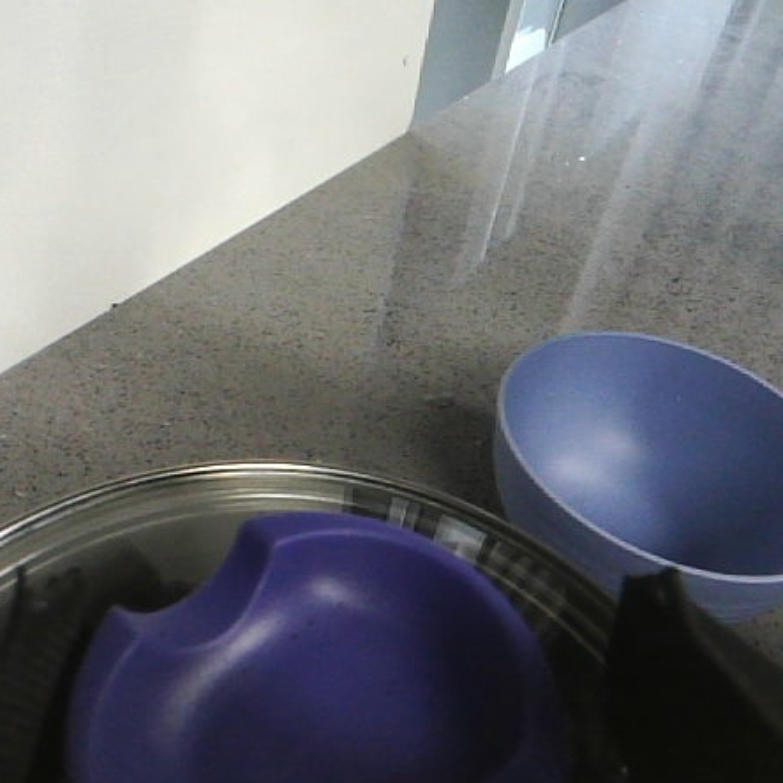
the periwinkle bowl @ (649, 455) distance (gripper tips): 33.5 centimeters.
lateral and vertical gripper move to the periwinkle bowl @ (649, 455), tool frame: Right: 14.4 centimeters, then down: 10.7 centimeters.
